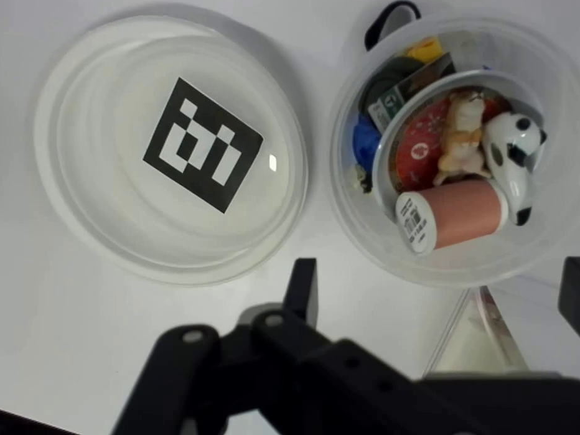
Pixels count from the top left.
What does the square black-and-white marker measure across in centimeters? A rough figure will do. Just about 6 cm.
For the square black-and-white marker and the glossy panda figurine, which is farther from the camera? Looks like the square black-and-white marker.
